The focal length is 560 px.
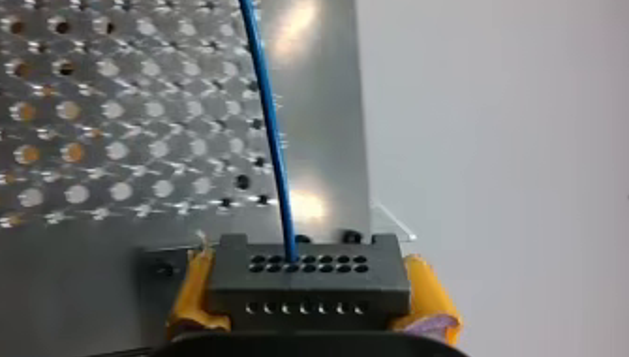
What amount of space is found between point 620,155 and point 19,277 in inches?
14.30

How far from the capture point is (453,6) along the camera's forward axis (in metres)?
0.338

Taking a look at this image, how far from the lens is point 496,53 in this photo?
0.348 meters

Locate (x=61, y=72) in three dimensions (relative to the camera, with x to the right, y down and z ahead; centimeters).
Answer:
(-12.0, -5.0, 26.7)

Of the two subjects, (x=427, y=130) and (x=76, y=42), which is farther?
(x=427, y=130)

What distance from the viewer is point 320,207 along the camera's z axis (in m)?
0.307

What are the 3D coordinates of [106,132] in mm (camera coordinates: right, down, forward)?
(-101, -22, 273)

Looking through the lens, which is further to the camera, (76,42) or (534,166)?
(534,166)

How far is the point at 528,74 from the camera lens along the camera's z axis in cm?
35.6

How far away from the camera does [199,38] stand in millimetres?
287

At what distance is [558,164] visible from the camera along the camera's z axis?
36.5cm

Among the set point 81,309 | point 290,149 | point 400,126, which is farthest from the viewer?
point 400,126

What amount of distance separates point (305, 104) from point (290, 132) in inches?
0.69

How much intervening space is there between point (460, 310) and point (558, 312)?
0.071 m

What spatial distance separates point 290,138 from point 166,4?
0.091 metres

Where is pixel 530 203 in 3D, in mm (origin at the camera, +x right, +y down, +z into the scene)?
(136, 16, 360)

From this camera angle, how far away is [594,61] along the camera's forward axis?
37.0 centimetres

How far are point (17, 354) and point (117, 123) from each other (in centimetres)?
11.7

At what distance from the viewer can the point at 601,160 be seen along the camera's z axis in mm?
375

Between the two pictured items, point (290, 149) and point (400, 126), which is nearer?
point (290, 149)

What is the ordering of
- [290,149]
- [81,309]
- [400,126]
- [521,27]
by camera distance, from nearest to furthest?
[81,309]
[290,149]
[400,126]
[521,27]

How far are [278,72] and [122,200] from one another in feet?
0.340

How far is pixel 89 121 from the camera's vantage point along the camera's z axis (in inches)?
10.65
